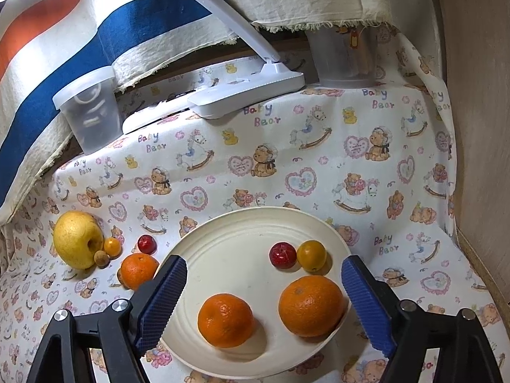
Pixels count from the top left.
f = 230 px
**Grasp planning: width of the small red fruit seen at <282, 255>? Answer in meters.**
about 0.027 m

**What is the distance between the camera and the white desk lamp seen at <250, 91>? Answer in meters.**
about 0.221 m

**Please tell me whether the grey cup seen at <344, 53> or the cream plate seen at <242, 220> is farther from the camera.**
the cream plate

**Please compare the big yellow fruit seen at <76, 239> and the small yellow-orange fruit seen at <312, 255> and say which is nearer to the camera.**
the small yellow-orange fruit

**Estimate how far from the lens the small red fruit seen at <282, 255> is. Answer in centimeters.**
about 21.9 cm

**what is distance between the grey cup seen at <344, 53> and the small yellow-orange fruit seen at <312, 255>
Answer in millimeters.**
about 214 mm

